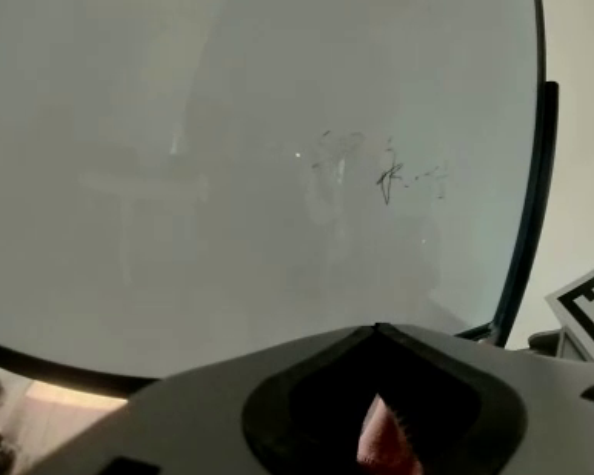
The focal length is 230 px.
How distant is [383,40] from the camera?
0.11m

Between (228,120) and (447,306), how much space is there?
0.23m

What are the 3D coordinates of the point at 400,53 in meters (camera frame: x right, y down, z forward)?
(0.062, -0.126, 0.118)

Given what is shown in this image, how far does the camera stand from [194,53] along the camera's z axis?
0.11 meters

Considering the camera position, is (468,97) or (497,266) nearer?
(468,97)

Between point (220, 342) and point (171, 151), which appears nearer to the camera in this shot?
point (171, 151)

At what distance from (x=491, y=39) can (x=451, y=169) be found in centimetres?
13.8

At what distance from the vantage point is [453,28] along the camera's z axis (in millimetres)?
111

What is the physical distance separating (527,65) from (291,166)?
267 millimetres

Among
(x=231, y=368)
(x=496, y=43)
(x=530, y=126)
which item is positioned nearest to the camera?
(x=231, y=368)

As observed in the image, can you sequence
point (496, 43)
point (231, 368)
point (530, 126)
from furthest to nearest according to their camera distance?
1. point (530, 126)
2. point (496, 43)
3. point (231, 368)

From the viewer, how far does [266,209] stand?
0.14m

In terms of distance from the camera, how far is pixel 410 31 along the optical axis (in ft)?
0.37

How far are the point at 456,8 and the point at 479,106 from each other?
8.9cm

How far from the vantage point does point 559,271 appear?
1.397 ft

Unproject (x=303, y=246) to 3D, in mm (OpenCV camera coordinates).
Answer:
(4, 6, 147)

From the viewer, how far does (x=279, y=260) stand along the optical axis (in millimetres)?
146

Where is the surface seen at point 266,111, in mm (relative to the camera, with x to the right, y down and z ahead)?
(-20, -69, 122)

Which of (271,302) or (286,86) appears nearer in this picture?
(286,86)

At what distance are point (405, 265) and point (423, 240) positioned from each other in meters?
0.03

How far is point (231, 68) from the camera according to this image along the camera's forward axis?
11.2 cm

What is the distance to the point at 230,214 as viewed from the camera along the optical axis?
0.14m

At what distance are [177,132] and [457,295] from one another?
0.831 ft
